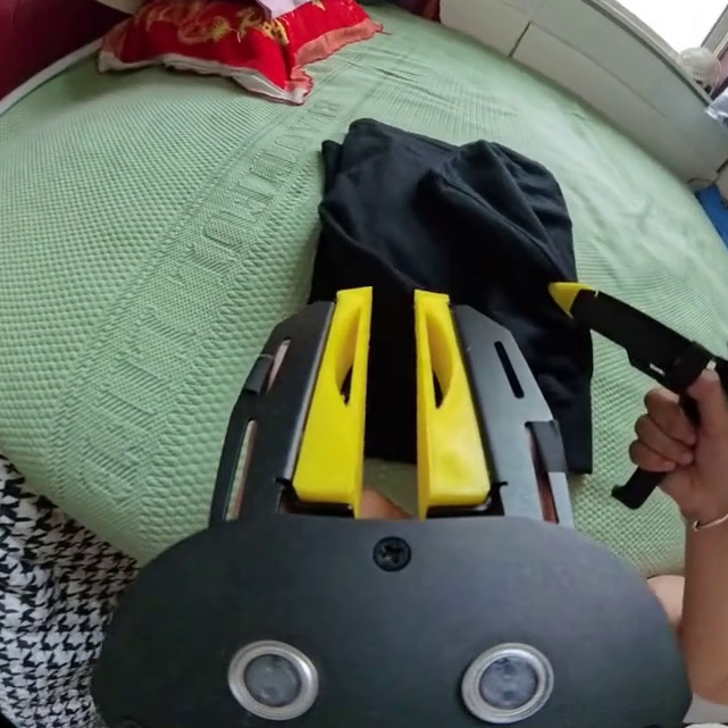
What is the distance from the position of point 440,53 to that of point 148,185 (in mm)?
774

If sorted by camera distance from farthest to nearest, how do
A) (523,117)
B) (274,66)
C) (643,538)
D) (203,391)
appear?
(523,117)
(274,66)
(643,538)
(203,391)

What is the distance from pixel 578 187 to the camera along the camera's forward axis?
0.383 meters

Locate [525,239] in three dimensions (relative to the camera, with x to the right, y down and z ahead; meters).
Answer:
(0.122, -0.092, 0.209)

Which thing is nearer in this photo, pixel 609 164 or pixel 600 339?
pixel 600 339

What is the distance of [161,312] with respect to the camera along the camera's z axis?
186 mm

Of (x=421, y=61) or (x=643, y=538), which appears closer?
(x=643, y=538)

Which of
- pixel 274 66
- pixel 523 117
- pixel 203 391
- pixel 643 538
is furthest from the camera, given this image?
pixel 523 117

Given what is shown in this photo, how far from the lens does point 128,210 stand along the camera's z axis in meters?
0.200

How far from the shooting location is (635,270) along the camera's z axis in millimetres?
336

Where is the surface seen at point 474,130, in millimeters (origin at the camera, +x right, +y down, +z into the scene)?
(161, -346, 374)

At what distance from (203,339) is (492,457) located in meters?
0.182

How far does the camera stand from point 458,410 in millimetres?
80

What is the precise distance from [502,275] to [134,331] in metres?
0.266

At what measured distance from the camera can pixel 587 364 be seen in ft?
0.764

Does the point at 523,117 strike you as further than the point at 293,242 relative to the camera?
Yes

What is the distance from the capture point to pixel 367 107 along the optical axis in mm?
334

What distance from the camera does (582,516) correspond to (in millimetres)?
214

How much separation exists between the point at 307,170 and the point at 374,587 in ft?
1.001

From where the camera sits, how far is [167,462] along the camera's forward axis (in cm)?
16.4

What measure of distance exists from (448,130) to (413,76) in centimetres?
20.1

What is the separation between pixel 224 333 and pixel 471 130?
446 mm

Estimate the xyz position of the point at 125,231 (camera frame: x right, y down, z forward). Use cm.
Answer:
(-18.6, -9.2, 19.3)
